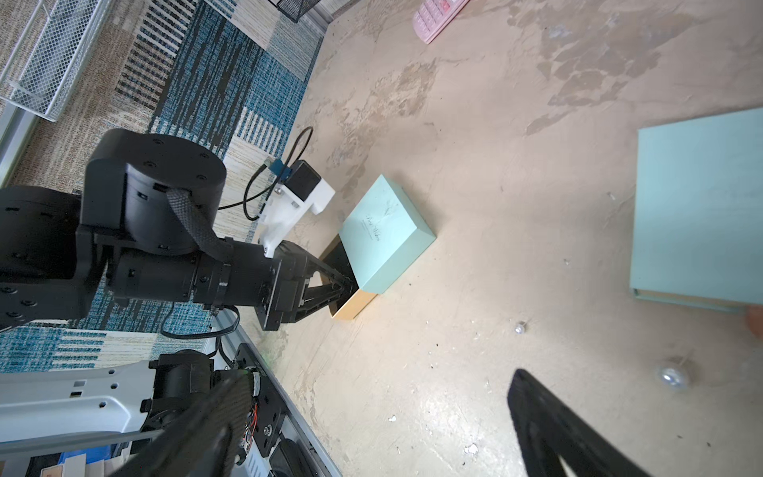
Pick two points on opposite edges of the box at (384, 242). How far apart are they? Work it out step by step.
Physical size ≈ 9.9 cm
Opposite edges: (352, 211), (409, 265)
Size in pixels = √((409 - 352)² + (265 - 211)²) = 79 px
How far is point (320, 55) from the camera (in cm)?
67.6
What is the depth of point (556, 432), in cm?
7.1
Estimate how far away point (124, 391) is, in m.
0.315
